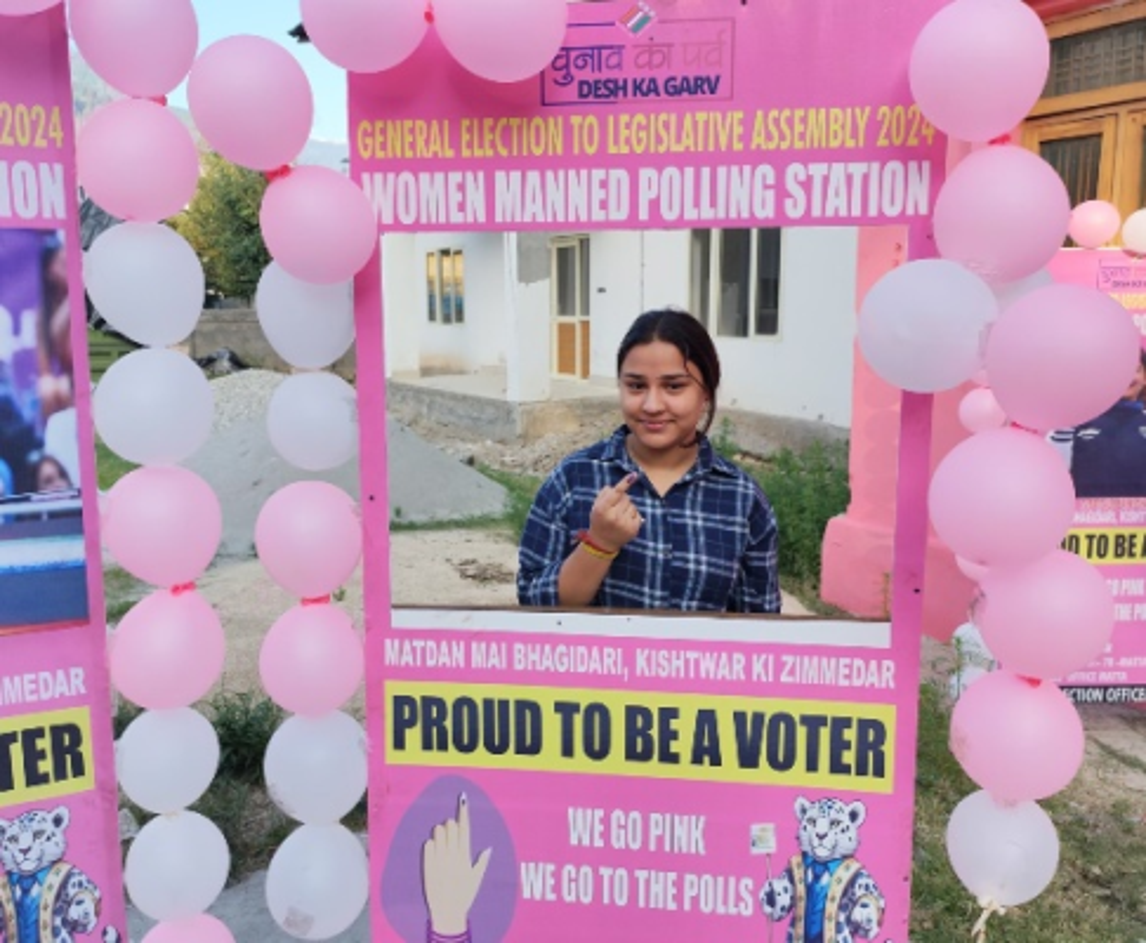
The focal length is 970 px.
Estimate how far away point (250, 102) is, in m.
1.811
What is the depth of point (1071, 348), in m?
1.622
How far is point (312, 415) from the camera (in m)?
2.039
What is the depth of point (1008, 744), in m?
1.804
